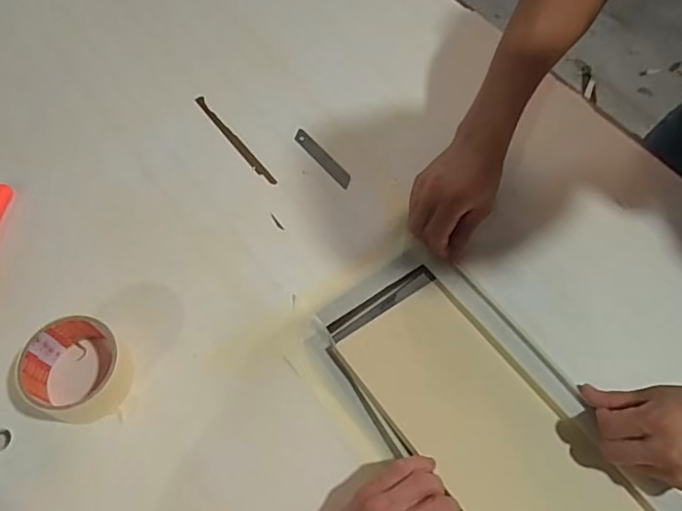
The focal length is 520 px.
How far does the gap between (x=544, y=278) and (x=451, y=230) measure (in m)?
0.125

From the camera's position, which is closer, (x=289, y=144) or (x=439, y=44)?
(x=289, y=144)

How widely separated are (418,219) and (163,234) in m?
0.278

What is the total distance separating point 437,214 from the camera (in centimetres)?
54.1

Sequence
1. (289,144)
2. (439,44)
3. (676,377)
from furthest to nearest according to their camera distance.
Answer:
(439,44) → (289,144) → (676,377)

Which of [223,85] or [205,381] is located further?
[223,85]

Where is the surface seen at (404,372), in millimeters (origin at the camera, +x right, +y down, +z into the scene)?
(64, 118, 524)

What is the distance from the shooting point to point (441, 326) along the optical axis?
0.543 m

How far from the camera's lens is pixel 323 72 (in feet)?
2.391

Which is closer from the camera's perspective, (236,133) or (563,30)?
(563,30)

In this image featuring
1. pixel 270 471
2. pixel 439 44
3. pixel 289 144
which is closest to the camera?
pixel 270 471

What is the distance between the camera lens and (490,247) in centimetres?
58.3

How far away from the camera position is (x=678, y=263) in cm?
59.2

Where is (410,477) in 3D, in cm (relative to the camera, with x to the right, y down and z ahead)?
(5.6, 17.8, 41.8)

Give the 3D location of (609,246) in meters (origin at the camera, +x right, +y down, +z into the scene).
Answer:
(0.305, -0.010, 0.592)

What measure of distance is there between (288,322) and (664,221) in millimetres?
461

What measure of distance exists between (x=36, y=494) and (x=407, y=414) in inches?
13.28

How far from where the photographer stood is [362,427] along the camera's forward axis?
0.486m

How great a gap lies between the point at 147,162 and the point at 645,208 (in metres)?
0.604

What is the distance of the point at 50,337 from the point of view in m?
0.486

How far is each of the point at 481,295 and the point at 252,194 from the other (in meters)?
0.285

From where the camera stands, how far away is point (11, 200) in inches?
23.15

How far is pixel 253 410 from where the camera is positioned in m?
0.489
